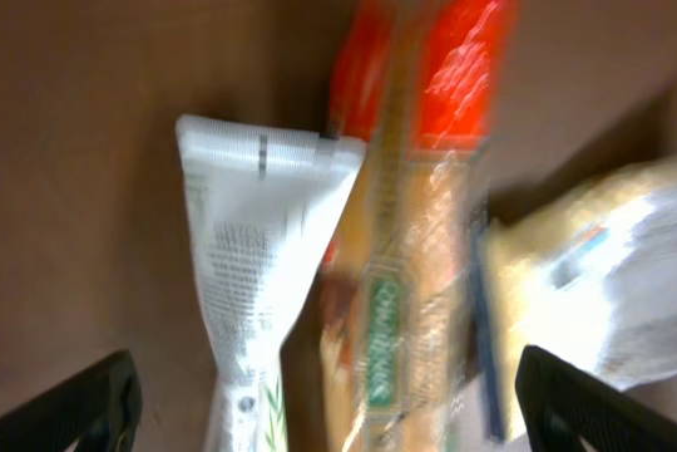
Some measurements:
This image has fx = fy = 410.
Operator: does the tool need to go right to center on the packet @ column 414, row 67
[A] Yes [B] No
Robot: A
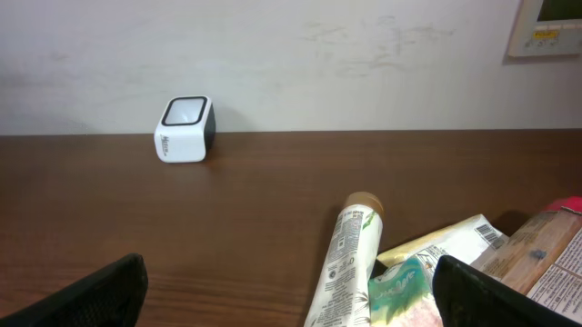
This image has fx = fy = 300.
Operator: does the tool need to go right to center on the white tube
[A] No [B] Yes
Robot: B
